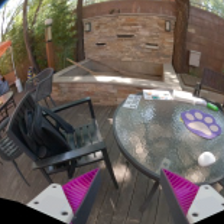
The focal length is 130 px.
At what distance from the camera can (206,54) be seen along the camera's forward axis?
8.443 feet

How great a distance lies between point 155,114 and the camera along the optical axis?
0.682 metres

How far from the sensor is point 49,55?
116.57 inches

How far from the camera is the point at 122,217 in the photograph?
0.759m

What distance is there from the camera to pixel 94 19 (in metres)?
2.942

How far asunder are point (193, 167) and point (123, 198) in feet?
2.549

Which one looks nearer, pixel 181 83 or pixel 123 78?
pixel 123 78

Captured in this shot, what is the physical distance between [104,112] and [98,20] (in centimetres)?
283.6

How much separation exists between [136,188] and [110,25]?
3.723 meters

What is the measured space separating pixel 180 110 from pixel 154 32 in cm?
295.6

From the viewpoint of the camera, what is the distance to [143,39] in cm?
291.4

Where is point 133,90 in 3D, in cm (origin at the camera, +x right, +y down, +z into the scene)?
(31.3, -32.4, 183.4)

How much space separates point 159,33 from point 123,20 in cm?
103.3

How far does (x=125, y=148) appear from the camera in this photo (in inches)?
20.12

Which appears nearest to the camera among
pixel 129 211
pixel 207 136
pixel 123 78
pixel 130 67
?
pixel 207 136

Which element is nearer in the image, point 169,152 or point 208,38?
point 169,152

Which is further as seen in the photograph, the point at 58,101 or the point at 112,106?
the point at 58,101

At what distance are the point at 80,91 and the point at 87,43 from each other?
2.201 metres

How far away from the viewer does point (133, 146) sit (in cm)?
51.4

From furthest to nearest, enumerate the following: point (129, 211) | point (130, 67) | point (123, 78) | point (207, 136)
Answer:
point (130, 67), point (123, 78), point (129, 211), point (207, 136)

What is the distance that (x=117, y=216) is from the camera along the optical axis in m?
0.774

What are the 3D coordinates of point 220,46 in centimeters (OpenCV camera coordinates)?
(297.6, -204.2, 220.2)

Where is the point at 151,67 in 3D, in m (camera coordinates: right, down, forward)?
(1.045, -1.275, 3.266)
